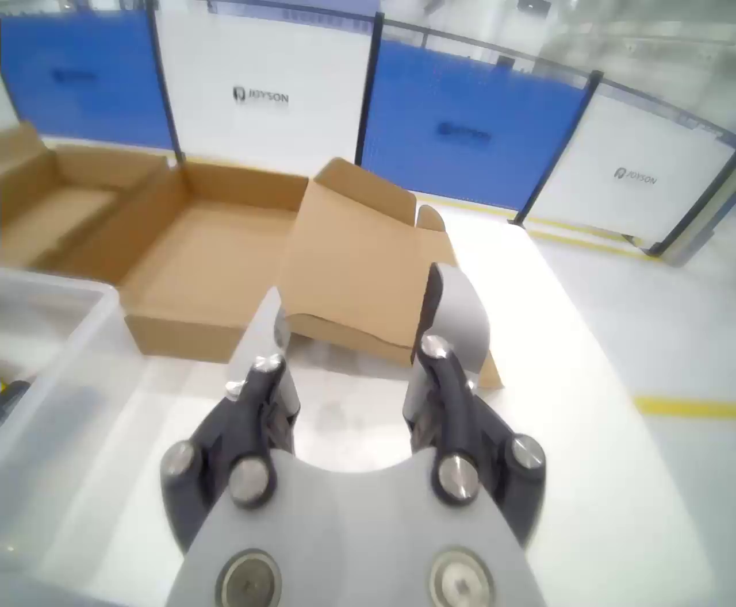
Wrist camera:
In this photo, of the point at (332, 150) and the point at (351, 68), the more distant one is the point at (332, 150).
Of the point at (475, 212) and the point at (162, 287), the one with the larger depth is the point at (475, 212).
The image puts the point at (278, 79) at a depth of 6 feet.
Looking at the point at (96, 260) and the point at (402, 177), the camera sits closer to the point at (96, 260).
